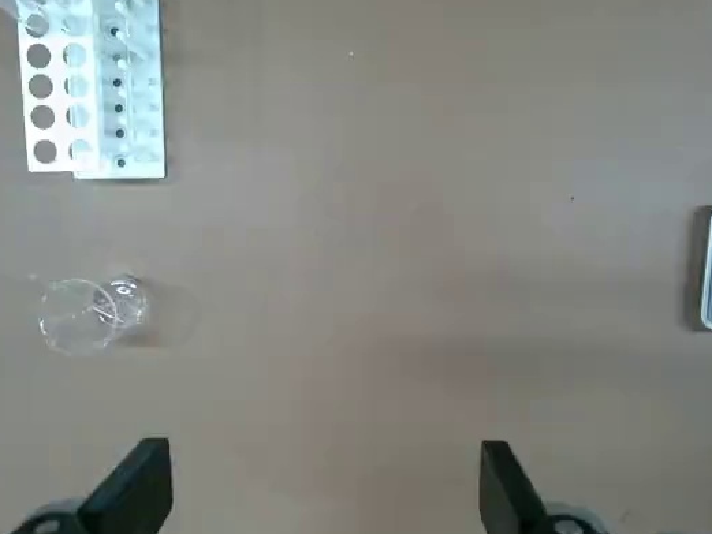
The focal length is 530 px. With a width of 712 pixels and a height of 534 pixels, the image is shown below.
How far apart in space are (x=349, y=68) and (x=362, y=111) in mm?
49

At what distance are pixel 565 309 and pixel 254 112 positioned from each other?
0.426 metres

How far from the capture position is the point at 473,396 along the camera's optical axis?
2.065ft

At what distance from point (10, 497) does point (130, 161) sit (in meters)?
0.432

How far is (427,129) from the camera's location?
1.987 feet

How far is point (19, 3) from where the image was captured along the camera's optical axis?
0.484 metres

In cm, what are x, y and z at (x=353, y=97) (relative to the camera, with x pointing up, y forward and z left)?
(19.1, 60.2, 0.3)

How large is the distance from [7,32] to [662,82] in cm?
74.1

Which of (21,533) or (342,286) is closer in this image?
(21,533)

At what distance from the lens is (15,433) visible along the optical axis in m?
0.625

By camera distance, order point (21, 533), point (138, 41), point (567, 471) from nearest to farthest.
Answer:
point (21, 533), point (138, 41), point (567, 471)

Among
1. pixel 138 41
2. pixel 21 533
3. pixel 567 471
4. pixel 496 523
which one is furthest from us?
pixel 567 471

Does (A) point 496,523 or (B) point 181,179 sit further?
(B) point 181,179

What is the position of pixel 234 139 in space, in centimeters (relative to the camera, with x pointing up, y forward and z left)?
(14.4, 60.4, 13.8)

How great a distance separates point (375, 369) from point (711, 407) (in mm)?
413

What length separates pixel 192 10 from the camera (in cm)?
59.3

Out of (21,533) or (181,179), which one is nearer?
(21,533)

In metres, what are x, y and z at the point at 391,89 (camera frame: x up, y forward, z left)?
(0.201, 0.602, -0.040)

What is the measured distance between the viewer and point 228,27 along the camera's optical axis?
23.40 inches

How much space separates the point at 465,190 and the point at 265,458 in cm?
39.5

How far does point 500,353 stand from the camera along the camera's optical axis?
0.626 m

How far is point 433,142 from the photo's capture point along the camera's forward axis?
23.90 inches

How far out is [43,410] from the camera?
2.046ft
